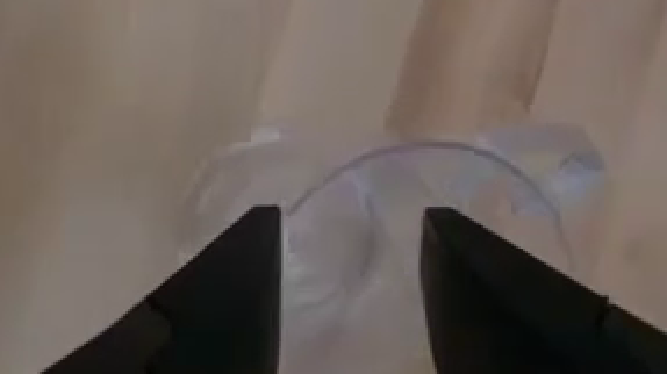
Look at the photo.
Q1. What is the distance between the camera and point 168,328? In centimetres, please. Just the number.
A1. 7.0

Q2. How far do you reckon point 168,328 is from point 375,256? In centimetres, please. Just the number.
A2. 17.4

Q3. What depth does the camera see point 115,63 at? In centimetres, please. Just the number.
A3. 19.8

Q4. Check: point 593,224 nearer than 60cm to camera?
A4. yes

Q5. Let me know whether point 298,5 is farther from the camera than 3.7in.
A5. yes

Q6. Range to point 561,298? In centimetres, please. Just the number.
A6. 7.9

